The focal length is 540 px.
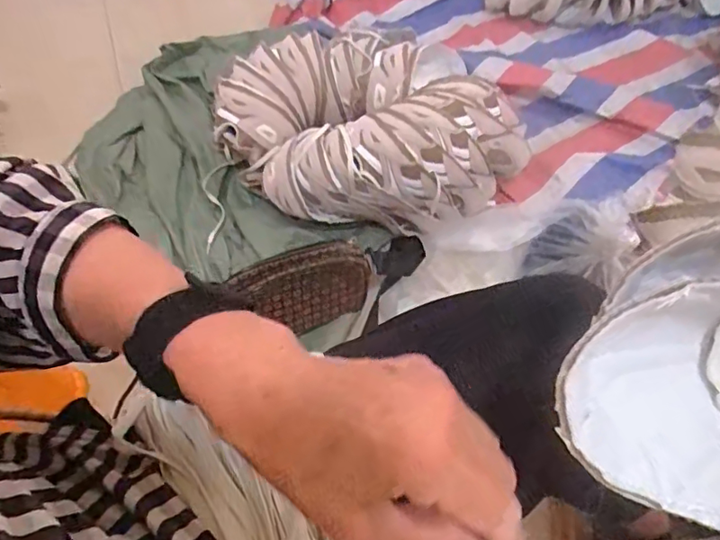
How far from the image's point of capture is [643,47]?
1.262 m

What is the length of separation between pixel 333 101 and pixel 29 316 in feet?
2.634

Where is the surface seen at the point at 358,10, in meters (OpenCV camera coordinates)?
(-0.003, -0.634, 1.323)

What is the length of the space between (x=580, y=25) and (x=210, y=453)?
137.5 centimetres

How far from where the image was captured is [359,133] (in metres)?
0.859

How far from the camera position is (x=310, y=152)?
859mm

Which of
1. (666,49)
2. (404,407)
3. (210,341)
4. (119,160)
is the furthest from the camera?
(666,49)

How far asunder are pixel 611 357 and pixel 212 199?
0.818 metres

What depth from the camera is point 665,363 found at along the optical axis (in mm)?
251

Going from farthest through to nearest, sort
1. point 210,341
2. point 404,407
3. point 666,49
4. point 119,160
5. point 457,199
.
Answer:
point 666,49 > point 119,160 > point 457,199 > point 210,341 > point 404,407

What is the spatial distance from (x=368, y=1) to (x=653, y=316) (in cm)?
130.4

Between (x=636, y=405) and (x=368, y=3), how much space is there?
130.8cm

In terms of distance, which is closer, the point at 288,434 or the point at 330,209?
the point at 288,434

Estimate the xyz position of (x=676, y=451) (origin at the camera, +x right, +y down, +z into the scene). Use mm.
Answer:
(140, 80, 240)

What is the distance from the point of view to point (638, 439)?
0.239 meters

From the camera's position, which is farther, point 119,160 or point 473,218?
point 119,160

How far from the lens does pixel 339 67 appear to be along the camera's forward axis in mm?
996

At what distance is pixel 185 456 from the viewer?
1.012 ft

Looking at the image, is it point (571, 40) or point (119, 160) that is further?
point (571, 40)

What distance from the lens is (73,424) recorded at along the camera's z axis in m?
0.345

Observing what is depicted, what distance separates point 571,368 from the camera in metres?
0.214

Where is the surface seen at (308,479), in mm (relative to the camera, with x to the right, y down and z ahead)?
(-20, 79, 206)
